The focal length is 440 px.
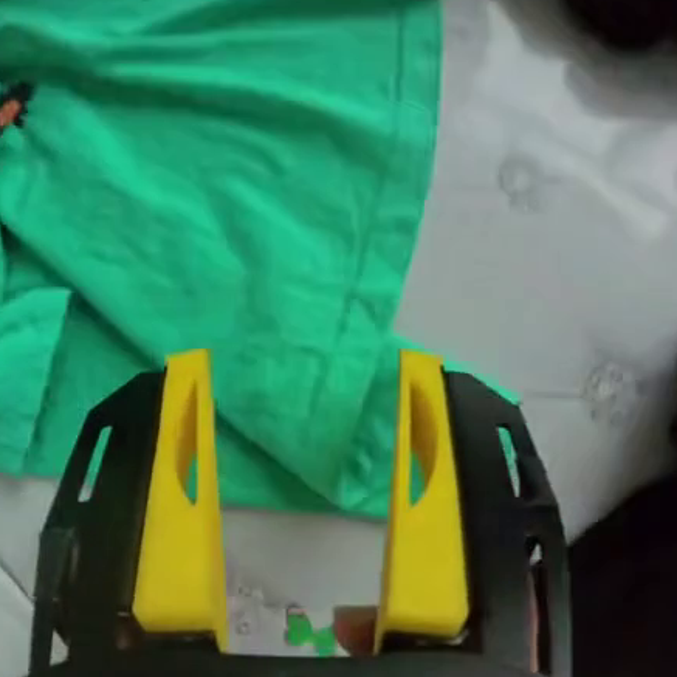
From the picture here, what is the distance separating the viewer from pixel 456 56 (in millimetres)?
189

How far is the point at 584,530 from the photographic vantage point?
0.159 m

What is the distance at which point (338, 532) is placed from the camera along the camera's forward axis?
0.167 metres

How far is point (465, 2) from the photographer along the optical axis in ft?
0.612

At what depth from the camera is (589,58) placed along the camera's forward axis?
7.11 inches

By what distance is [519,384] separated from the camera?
0.541 ft

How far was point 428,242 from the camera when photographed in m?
0.182

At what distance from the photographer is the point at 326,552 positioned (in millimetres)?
167

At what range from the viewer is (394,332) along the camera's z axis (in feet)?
0.563

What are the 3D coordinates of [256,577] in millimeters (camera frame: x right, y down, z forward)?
(-33, 101, 167)
